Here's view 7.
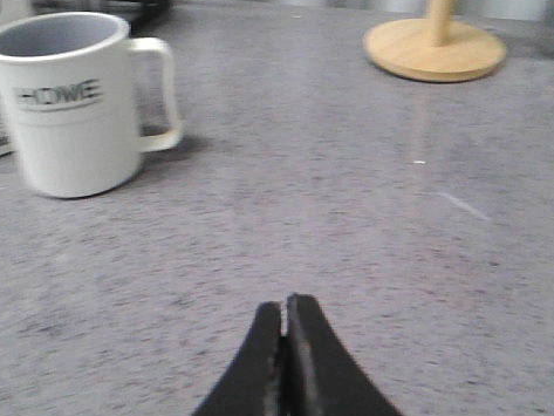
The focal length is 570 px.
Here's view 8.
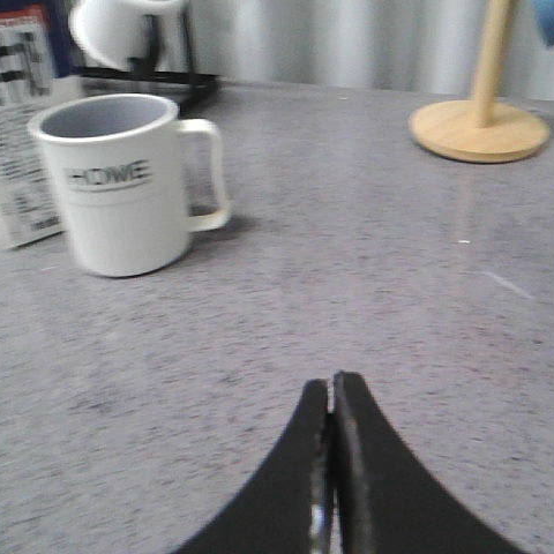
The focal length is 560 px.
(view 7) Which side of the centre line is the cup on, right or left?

left

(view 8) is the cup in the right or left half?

left

